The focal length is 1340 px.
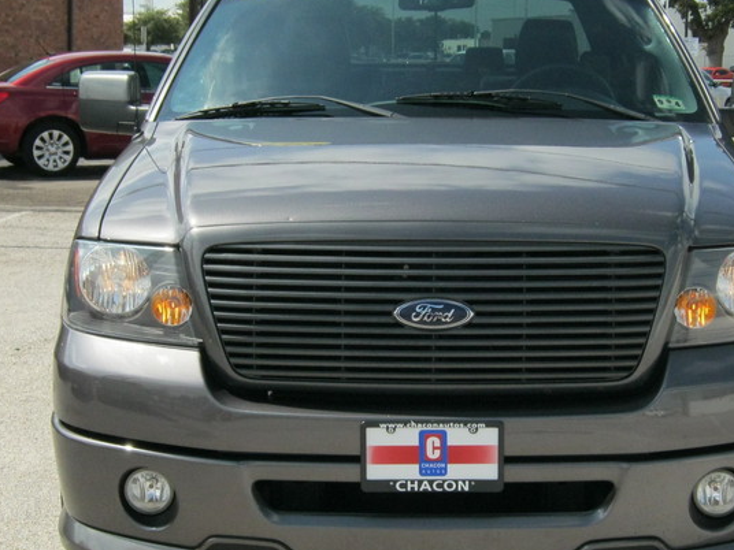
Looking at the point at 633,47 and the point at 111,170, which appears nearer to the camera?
the point at 111,170

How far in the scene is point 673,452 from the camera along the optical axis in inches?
119

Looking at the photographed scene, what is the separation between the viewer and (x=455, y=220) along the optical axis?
10.1 feet

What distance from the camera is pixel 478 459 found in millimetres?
2981

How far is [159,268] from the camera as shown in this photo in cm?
318

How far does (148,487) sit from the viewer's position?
311 centimetres

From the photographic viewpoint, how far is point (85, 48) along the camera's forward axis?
108 feet

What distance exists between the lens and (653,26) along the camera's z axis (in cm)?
465

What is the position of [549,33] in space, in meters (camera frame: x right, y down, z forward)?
(0.62, -0.82, 4.51)

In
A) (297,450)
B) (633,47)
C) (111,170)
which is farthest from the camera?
(633,47)

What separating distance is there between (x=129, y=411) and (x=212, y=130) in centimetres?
116

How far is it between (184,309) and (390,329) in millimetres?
490

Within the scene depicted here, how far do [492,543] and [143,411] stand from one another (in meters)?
0.84

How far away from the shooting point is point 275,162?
348 cm

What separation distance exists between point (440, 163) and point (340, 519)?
0.96 m

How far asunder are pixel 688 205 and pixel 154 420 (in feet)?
4.49

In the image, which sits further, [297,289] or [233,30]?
[233,30]

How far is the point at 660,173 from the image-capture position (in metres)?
3.40

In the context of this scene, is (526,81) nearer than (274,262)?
No

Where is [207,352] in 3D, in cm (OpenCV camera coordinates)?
(-37, 18, 311)

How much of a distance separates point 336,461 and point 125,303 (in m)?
0.65

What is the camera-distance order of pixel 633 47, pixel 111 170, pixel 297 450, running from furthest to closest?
pixel 633 47 > pixel 111 170 > pixel 297 450

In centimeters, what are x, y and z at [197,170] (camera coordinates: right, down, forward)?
(-44, -27, 348)
